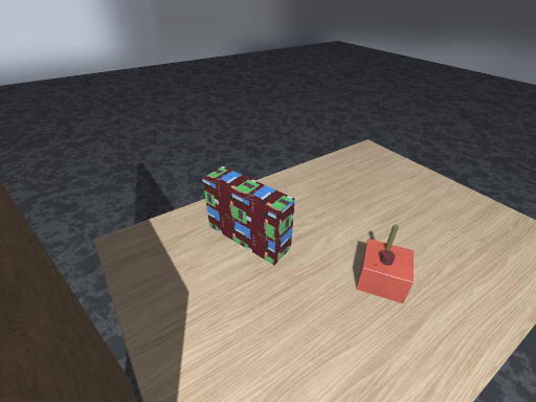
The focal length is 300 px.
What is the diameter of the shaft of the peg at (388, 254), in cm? 2.1
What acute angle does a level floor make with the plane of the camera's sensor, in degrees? 52
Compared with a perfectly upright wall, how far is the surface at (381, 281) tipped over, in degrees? 0
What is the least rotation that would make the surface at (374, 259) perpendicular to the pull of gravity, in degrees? 1
